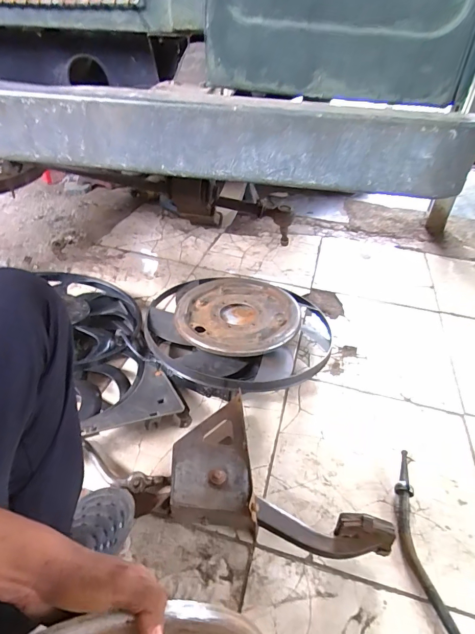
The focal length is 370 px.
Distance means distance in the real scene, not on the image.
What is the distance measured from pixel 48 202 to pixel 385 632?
5.534 feet

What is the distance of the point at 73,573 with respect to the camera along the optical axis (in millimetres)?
299

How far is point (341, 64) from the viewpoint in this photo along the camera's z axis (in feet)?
1.613

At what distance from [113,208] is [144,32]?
86.3cm

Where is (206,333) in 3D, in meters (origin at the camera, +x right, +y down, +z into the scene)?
(-0.070, 0.037, 0.837)

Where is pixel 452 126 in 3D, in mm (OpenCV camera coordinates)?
(256, -227, 441)

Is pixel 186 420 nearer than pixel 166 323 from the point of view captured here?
Yes

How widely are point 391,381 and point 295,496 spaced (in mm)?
386

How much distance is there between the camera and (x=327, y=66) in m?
0.497

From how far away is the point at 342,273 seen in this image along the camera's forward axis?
1.243 m

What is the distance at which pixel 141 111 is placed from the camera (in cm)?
50.8

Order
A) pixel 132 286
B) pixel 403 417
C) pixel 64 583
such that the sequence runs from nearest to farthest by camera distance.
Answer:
pixel 64 583 → pixel 403 417 → pixel 132 286

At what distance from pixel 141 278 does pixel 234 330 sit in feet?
1.541

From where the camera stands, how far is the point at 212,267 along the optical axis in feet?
4.185

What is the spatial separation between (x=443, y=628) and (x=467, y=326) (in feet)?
2.461

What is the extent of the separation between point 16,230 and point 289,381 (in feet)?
3.751

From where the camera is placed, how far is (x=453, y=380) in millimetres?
897

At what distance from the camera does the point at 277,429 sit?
785mm

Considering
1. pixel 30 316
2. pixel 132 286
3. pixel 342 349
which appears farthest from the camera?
pixel 132 286

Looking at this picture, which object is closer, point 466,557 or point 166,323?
point 466,557

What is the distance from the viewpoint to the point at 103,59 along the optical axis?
74.8cm

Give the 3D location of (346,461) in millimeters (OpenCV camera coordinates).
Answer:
(217, 287, 738)

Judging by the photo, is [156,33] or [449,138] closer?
[449,138]
